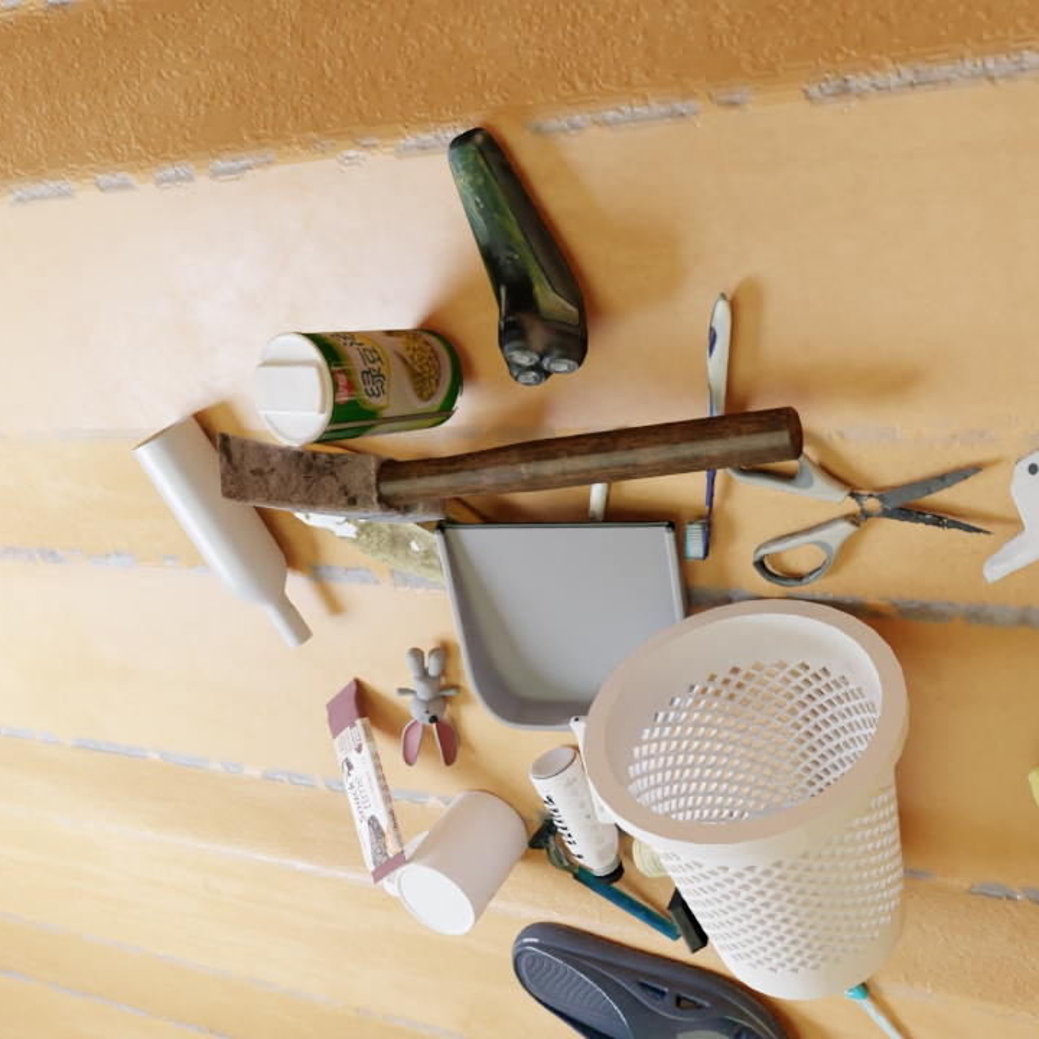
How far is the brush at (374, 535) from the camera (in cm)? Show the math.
Opposite edges: (310, 448), (442, 582)
Real size parallel to the image plane ≈ 13.4 cm
Size in pixels = sqrt((442 - 310)^2 + (582 - 448)^2) = 188 px
Focal length ≈ 1320 px
Depth = focal length * real size / size in pixels = 1320 * 13.4 / 188 = 94.1 cm
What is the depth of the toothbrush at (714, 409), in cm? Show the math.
Opposite edges: (726, 294), (694, 561)
Real size parallel to the image plane ≈ 16.3 cm
Size in pixels = sqrt((726 - 694)^2 + (561 - 294)^2) = 269 px
Depth = focal length * real size / size in pixels = 1320 * 16.3 / 269 = 80.0 cm
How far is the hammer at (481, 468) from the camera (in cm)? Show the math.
Opposite edges: (219, 479), (801, 454)
Real size parallel to the image plane ≈ 33.4 cm
Size in pixels = sqrt((801 - 219)^2 + (479 - 454)^2) = 583 px
Depth = focal length * real size / size in pixels = 1320 * 33.4 / 583 = 75.6 cm
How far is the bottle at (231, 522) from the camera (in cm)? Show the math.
Opposite edges: (160, 431), (301, 644)
Real size parallel to the image plane ≈ 19.8 cm
Size in pixels = sqrt((301 - 160)^2 + (644 - 431)^2) = 255 px
Depth = focal length * real size / size in pixels = 1320 * 19.8 / 255 = 102.5 cm
